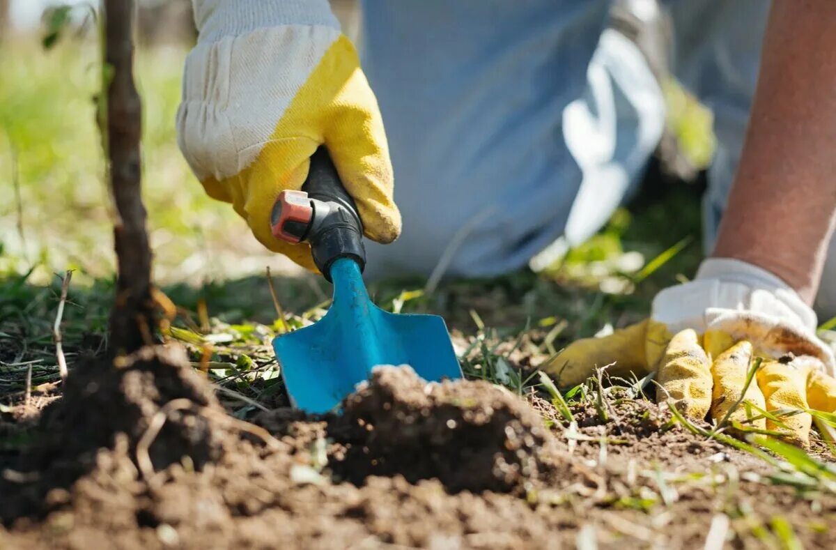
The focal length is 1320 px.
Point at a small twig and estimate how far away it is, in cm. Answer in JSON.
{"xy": [58, 326], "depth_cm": 59.1}
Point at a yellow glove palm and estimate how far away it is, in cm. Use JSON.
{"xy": [285, 126], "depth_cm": 64.0}
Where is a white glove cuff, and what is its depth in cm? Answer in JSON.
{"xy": [731, 297], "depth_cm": 68.9}
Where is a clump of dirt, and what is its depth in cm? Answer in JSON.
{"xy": [442, 433], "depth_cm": 53.0}
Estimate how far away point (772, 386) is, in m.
0.633
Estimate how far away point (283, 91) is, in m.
0.644
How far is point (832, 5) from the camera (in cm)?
68.6
